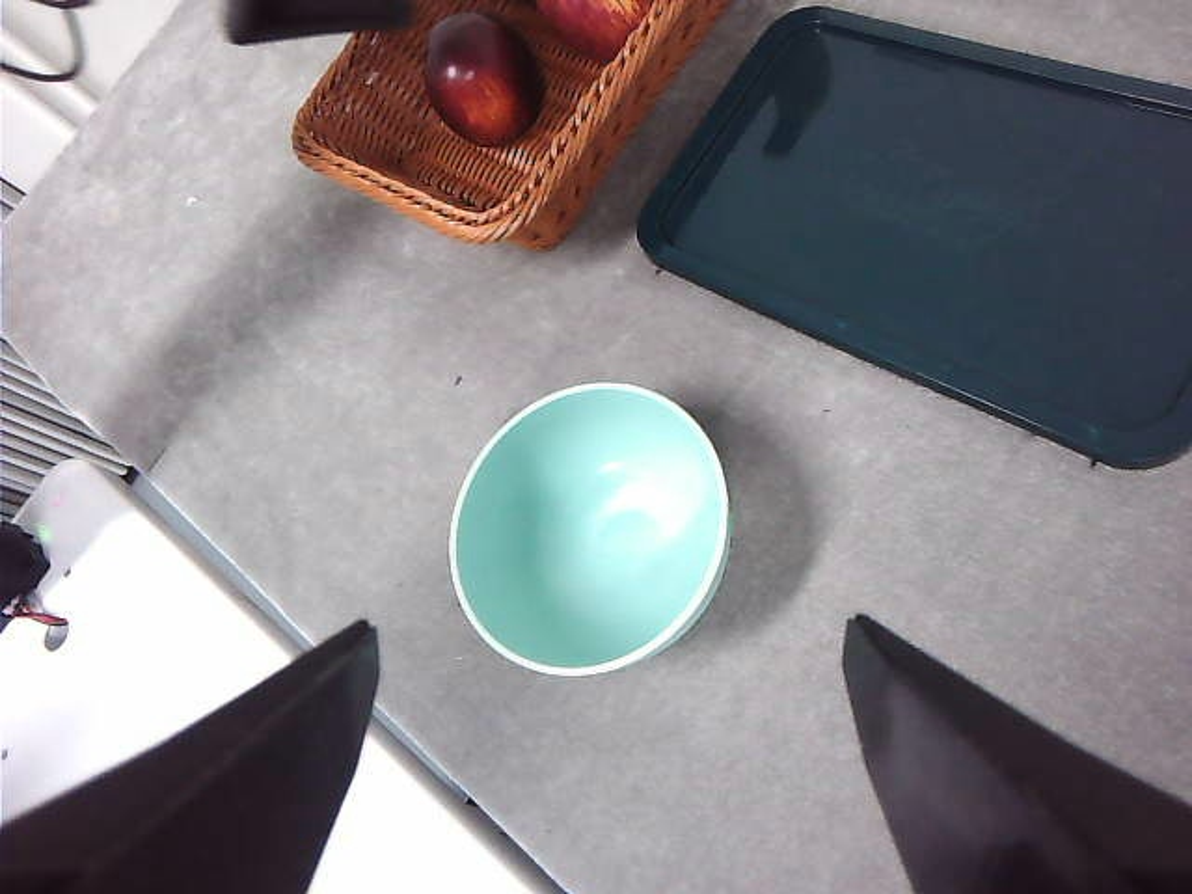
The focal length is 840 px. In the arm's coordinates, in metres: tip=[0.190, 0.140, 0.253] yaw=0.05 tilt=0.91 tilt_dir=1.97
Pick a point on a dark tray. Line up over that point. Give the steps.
Dark tray: pixel (932, 213)
Where the gripper would land: (858, 778)
Gap right in the picture: about 0.063 m
Gap up in the picture: about 0.235 m
Picture right, in the arm's axes = (cos(yaw), sin(yaw)) = (cos(0.05), sin(0.05)) = (0.999, 0.050)
Picture up, in the arm's axes = (-sin(yaw), cos(yaw)) = (-0.050, 0.999)
Move = gap right * picture right + gap up * picture up = 0.063 * (0.999, 0.050) + 0.235 * (-0.050, 0.999) = (0.051, 0.238) m
Target = tip + move = (0.190, 0.140) + (0.051, 0.238) = (0.241, 0.378) m
Distance to move = sqrt(0.051^2 + 0.238^2) = 0.243 m
Lined up to begin with (within 0.02 m)? 0.243 >= 0.02, so no
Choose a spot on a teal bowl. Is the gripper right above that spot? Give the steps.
Teal bowl: pixel (591, 528)
Where the gripper would land: (858, 778)
Gap right in the picture: about -0.105 m
Gap up in the picture: about 0.108 m
Picture right, in the arm's axes = (cos(yaw), sin(yaw)) = (cos(0.05), sin(0.05)) = (0.999, 0.050)
Picture up, in the arm's axes = (-sin(yaw), cos(yaw)) = (-0.050, 0.999)
Move = gap right * picture right + gap up * picture up = -0.105 * (0.999, 0.050) + 0.108 * (-0.050, 0.999) = (-0.110, 0.103) m
Target = tip + move = (0.190, 0.140) + (-0.110, 0.103) = (0.080, 0.243) m
Distance to move = sqrt((-0.110)^2 + 0.103^2) = 0.151 m
Lined up (within 0.02 m)? 0.151 >= 0.02, so no
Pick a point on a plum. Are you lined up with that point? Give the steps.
Plum: pixel (479, 77)
Where the gripper would land: (858, 778)
Gap right in the picture: about -0.142 m
Gap up in the picture: about 0.344 m
Picture right, in the arm's axes = (cos(yaw), sin(yaw)) = (cos(0.05), sin(0.05)) = (0.999, 0.050)
Picture up, in the arm's axes = (-sin(yaw), cos(yaw)) = (-0.050, 0.999)
Move = gap right * picture right + gap up * picture up = -0.142 * (0.999, 0.050) + 0.344 * (-0.050, 0.999) = (-0.159, 0.337) m
Target = tip + move = (0.190, 0.140) + (-0.159, 0.337) = (0.031, 0.477) m
Distance to move = sqrt((-0.159)^2 + 0.337^2) = 0.373 m
Lined up (within 0.02 m)? 0.373 >= 0.02, so no
